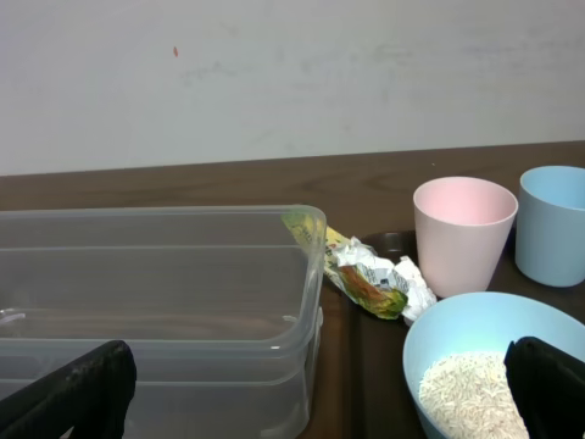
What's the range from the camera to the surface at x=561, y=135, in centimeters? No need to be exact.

About 56 centimeters.

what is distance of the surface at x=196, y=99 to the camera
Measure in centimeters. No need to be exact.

The depth is 58 centimeters.

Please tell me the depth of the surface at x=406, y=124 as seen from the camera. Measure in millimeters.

Roughly 577 millimeters from the viewpoint.

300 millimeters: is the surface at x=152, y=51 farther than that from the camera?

yes

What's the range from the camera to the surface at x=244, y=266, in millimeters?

Maybe 322 millimeters.

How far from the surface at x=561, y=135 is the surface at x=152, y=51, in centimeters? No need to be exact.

About 60 centimeters.

